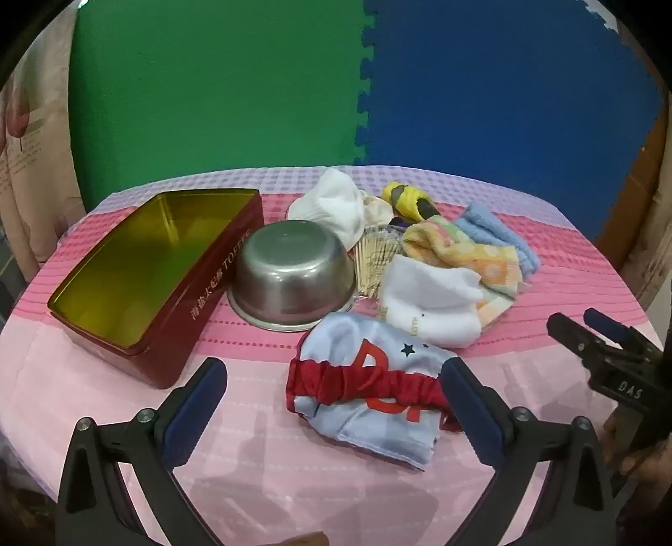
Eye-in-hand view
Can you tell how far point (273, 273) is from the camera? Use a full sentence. Point (273, 273) has a depth from the camera of 7.4 inches.
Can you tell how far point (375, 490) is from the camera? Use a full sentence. Point (375, 490) has a depth from the camera of 5.4 inches.
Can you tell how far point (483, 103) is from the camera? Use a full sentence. Point (483, 103) has a depth from the camera of 15.4 inches.
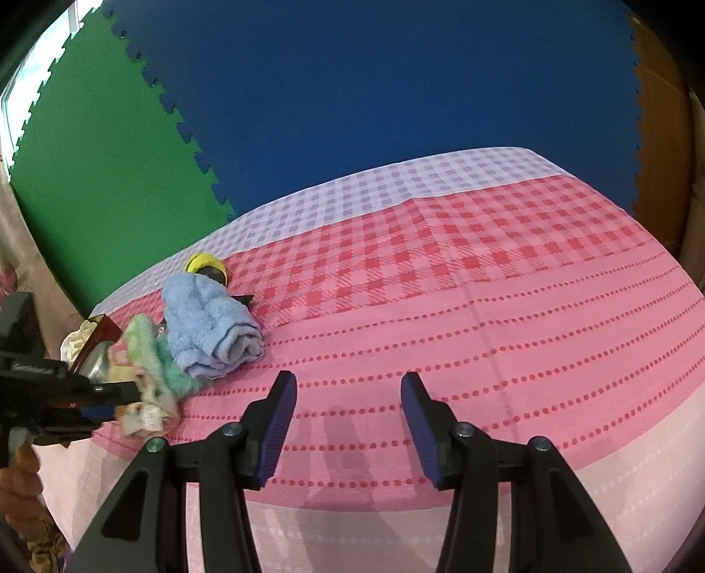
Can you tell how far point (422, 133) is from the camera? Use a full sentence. Point (422, 133) has a depth from the camera of 14.1 inches.
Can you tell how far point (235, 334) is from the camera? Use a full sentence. Point (235, 334) has a depth from the camera of 6.8 inches.
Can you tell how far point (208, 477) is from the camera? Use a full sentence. Point (208, 477) has a depth from the camera of 2.2 inches.
